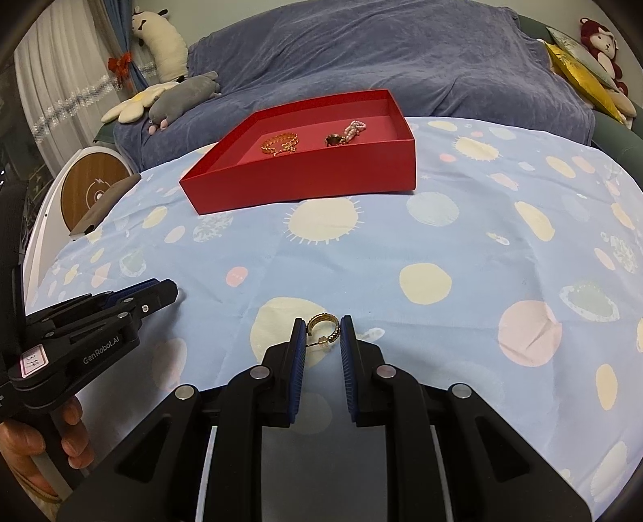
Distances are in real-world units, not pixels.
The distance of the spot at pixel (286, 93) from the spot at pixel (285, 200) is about 741 mm.
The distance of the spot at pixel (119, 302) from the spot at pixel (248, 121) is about 364 mm.
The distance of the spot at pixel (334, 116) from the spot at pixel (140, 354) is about 426 mm.
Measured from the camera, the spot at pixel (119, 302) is 120 mm away.
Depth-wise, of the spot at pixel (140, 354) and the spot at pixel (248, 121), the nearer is the spot at pixel (140, 354).
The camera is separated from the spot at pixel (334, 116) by 374 mm.
